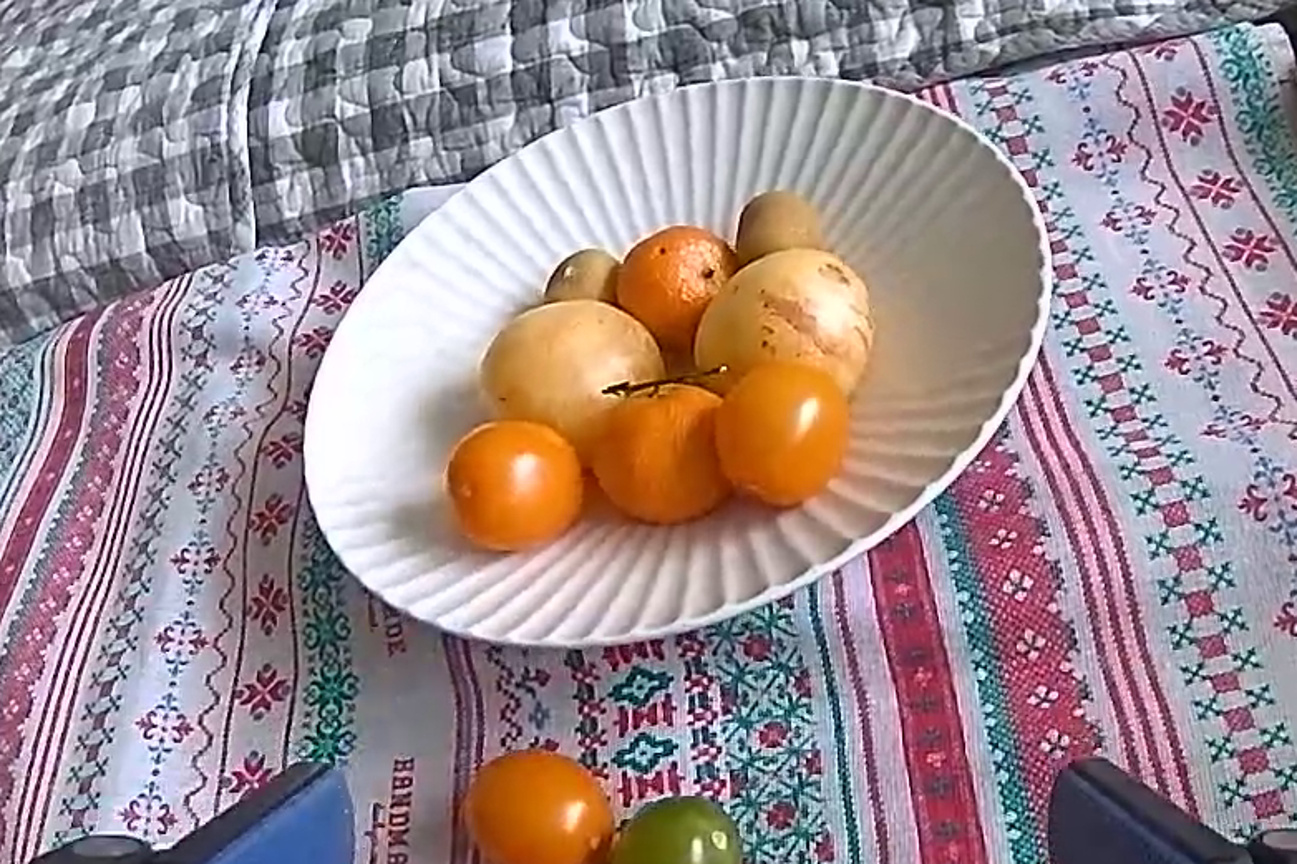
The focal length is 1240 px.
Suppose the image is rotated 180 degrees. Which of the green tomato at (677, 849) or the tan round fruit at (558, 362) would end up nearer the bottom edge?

The tan round fruit.

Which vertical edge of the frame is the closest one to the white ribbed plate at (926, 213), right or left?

Right.

